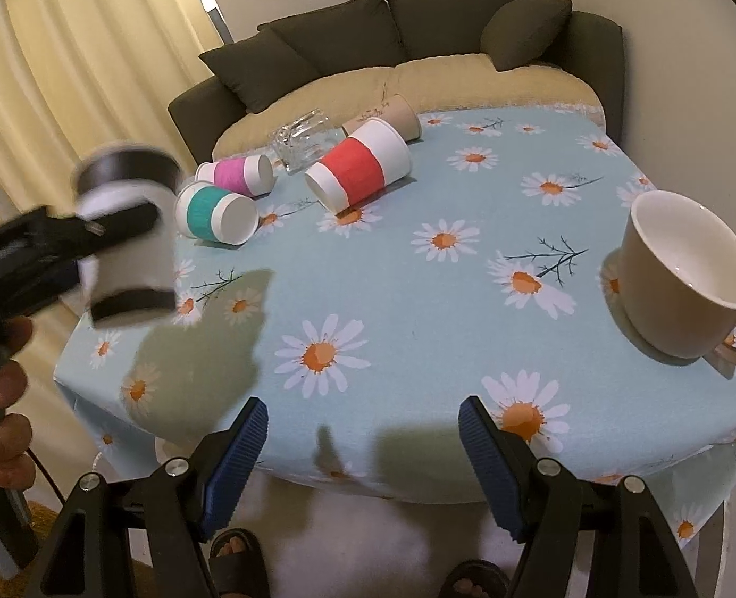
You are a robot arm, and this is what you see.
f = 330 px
please estimate depth for the spot at pixel (289, 261)
A rough figure will do. Write numbers in words.
Answer: Twenty-nine centimetres.
Which lies at a shorter distance from the camera: the daisy tablecloth seen at (418, 298) or the teal cup seen at (216, 213)?
Answer: The daisy tablecloth.
nearer the camera? the red cup seen at (359, 167) or the pink cup seen at (237, 173)
Answer: The red cup.
Do you think the spot at pixel (229, 308) or the spot at pixel (498, 246) is closer to the camera?
Answer: The spot at pixel (498, 246).
Let me know the depth of the spot at pixel (523, 139). A rough figure will do. Write numbers in words.
Answer: Thirty-four centimetres.
